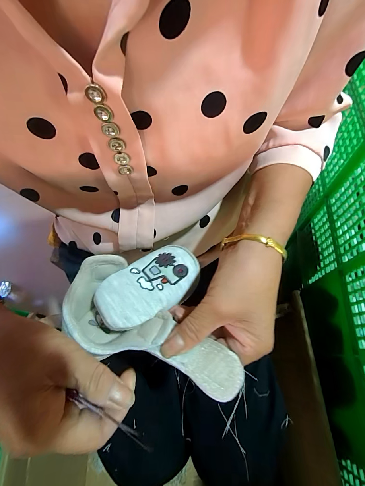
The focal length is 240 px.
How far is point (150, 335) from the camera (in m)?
0.188
